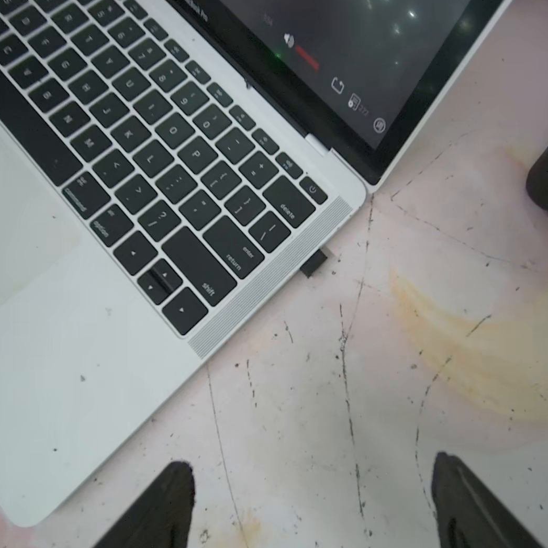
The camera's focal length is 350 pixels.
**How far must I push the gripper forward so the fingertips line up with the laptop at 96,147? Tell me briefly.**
5.3 inches from the fingertips.

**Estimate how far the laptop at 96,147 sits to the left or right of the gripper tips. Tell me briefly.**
It comes to 4.6 inches to the left.

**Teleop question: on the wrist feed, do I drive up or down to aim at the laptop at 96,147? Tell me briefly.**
Go up to aim at the laptop at 96,147.

